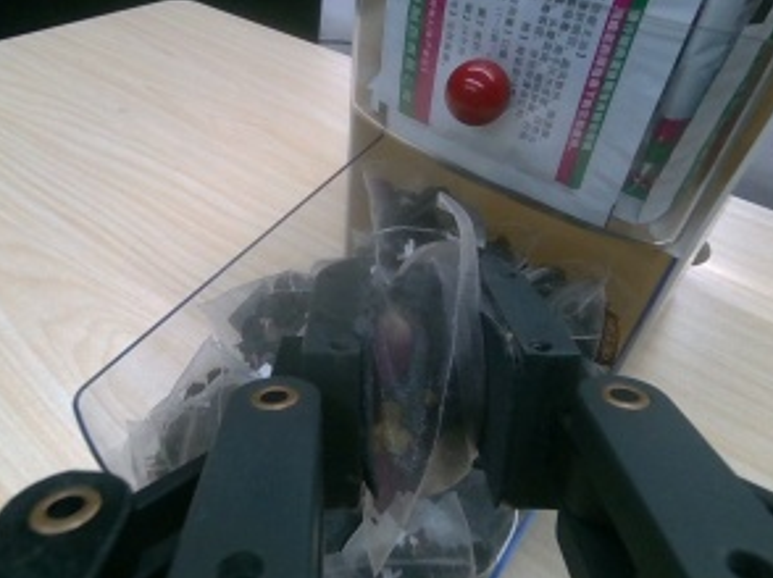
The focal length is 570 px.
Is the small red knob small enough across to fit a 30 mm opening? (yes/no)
Yes
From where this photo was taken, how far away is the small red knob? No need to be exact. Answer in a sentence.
The scene depth at the small red knob is 149 mm.
